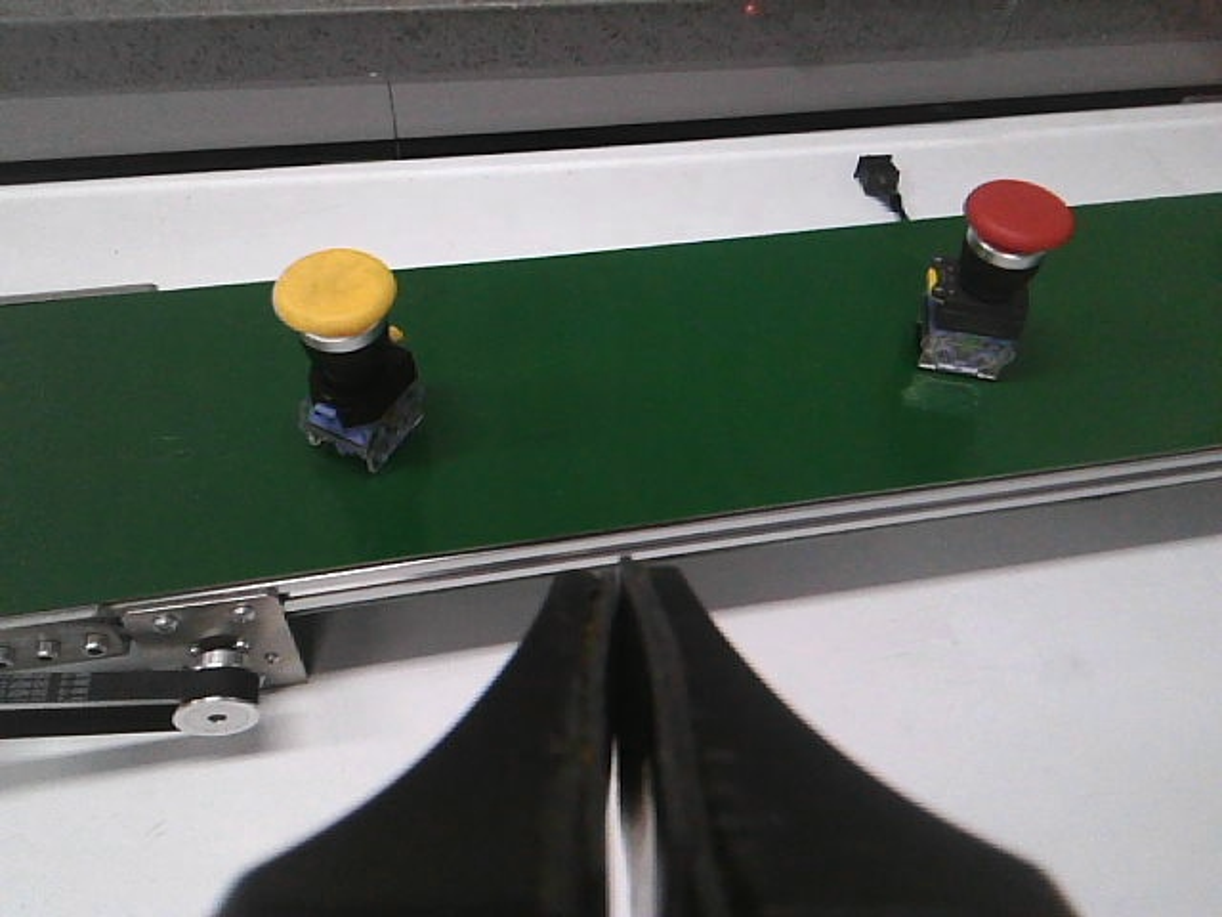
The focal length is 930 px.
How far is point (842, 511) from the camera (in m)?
0.346
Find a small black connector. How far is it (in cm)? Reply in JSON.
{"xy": [875, 172], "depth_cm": 57.7}
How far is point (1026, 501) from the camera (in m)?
0.367
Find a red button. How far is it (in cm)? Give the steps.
Location: (1020, 218)
Edge pixels: (967, 216), (1074, 216)
Span in the image = 1074 - 967 = 107 px
Actual span ≈ 3.7 cm
Depth = focal length × actual span / span in the image = 930 × 3.7 / 107 = 32.2 cm
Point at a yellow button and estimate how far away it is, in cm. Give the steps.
Location: (333, 295)
Edge pixels: (273, 293), (396, 293)
Span in the image = 396 - 273 = 123 px
Actual span ≈ 3.7 cm
Depth = focal length × actual span / span in the image = 930 × 3.7 / 123 = 28.0 cm
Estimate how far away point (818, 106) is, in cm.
60.9
